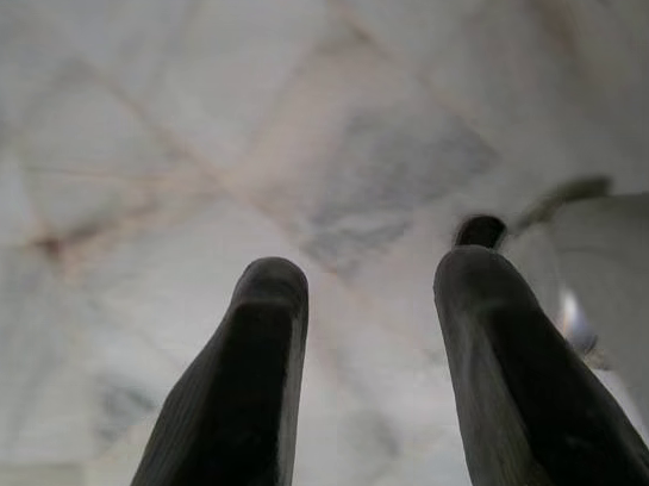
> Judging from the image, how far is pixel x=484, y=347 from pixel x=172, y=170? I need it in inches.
24.3 inches
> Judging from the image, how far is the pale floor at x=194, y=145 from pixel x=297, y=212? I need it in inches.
6.2 inches
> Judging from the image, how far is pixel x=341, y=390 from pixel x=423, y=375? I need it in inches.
4.2 inches
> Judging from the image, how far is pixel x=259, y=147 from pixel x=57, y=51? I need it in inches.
16.3 inches
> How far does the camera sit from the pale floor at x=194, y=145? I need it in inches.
24.7 inches
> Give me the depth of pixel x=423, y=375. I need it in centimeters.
61.1 centimeters
